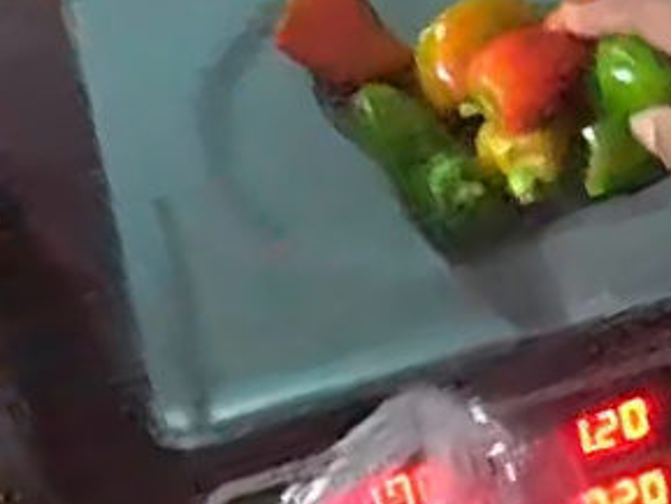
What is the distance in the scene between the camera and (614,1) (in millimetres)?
457

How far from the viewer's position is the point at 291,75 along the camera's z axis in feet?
1.929

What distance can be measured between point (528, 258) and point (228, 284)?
12.0cm

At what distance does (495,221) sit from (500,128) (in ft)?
0.121

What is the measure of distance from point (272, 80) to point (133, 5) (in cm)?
7.2

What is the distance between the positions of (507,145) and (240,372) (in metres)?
0.138

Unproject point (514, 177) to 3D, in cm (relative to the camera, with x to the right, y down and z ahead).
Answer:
(6.9, -2.9, 54.0)

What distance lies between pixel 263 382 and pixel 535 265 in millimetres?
116

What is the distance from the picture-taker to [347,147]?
22.69 inches

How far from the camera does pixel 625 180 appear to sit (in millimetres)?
545

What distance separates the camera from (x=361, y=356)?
21.87 inches

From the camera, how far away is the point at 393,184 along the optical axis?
560mm

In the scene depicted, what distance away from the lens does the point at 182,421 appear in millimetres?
560

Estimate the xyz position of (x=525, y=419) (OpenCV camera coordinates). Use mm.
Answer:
(77, 69, 567)

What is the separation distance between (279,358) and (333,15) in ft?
0.479

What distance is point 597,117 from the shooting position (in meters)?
0.545

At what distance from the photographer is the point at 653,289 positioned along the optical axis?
55.3cm

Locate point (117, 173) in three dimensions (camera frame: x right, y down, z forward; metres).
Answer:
(-0.088, -0.032, 0.589)
